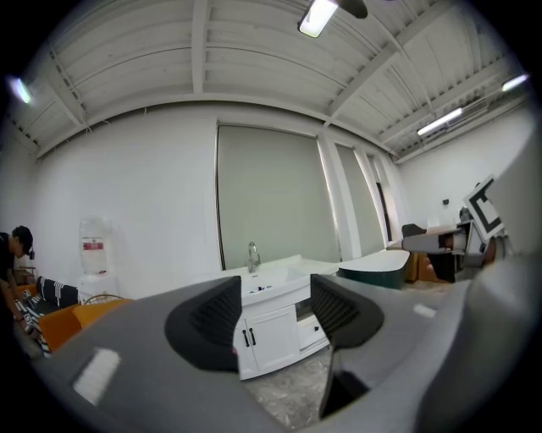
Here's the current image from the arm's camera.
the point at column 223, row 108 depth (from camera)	1244 millimetres
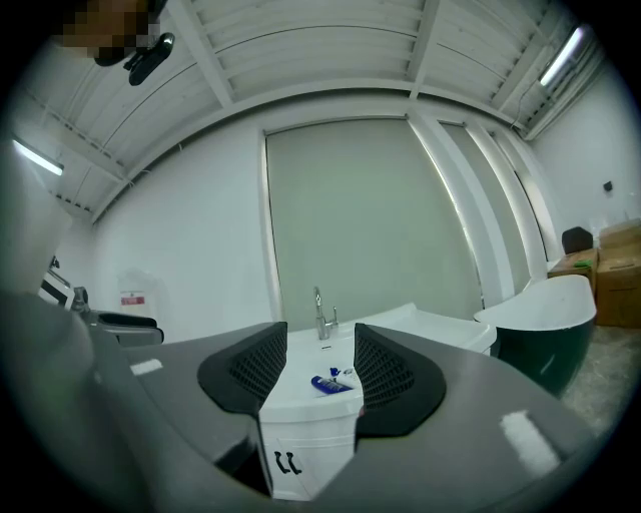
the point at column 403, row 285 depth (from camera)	886 millimetres
